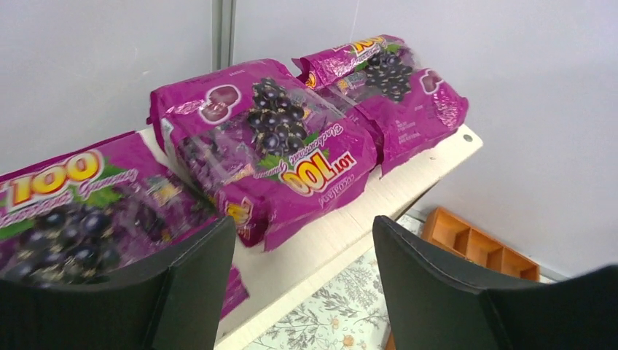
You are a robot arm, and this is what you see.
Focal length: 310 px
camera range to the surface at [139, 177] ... 205 millimeters
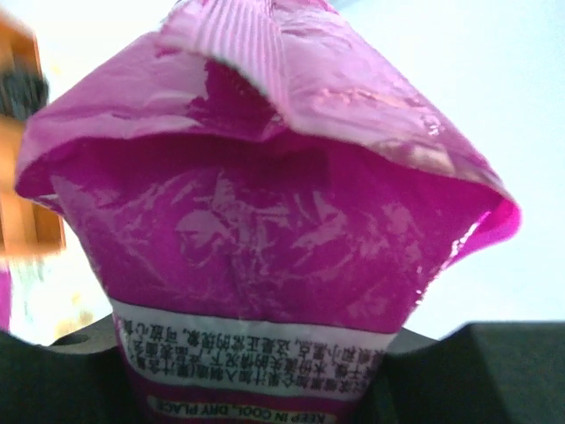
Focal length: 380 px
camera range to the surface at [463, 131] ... 750 millimeters
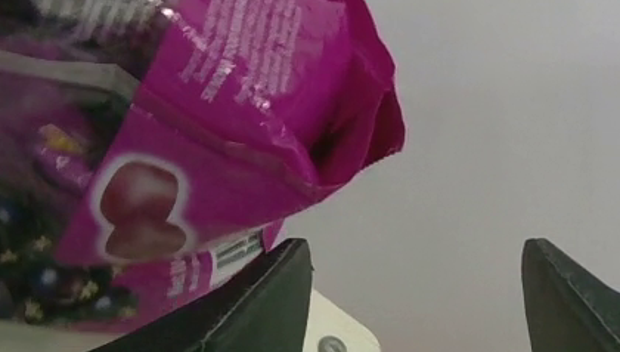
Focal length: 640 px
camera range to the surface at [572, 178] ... 404 millimeters
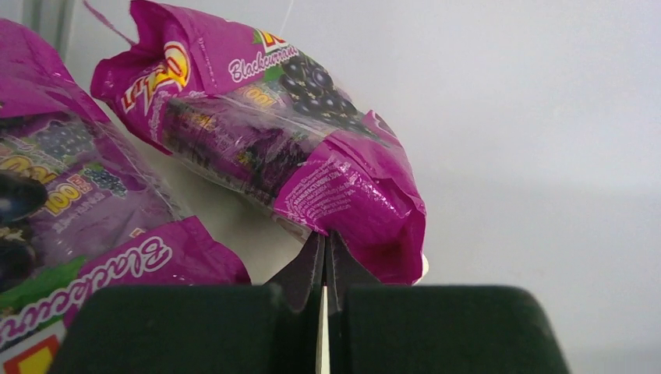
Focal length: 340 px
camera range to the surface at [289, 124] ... 139 millimeters
